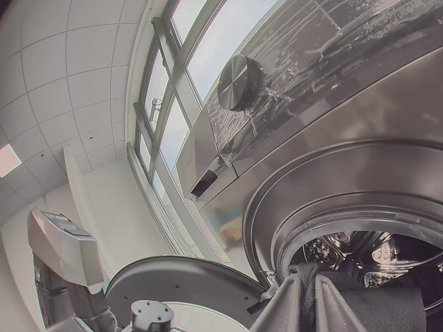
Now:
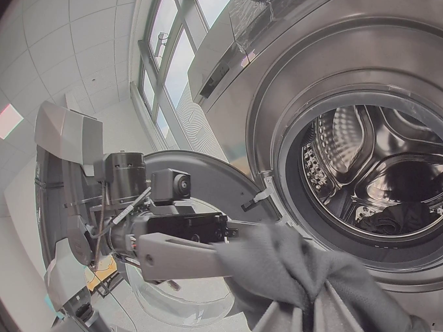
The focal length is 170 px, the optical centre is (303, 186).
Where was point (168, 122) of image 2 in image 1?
[164, 184]
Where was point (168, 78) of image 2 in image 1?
[163, 142]
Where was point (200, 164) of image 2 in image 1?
[198, 272]
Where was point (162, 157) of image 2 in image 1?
[160, 264]
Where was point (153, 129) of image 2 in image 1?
[150, 190]
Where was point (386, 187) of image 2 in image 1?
[392, 251]
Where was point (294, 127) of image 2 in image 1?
[293, 242]
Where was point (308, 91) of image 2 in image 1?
[303, 210]
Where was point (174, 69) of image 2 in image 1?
[169, 132]
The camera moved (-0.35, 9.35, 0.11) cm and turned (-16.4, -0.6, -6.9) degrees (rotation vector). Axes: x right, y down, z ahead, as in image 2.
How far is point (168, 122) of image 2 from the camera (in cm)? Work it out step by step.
In image 1: (164, 184)
Lens distortion: too large to triangulate
Depth ≈ 198.9 cm
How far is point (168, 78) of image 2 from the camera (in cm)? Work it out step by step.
In image 1: (163, 142)
Lens distortion: too large to triangulate
Depth ≈ 163.9 cm
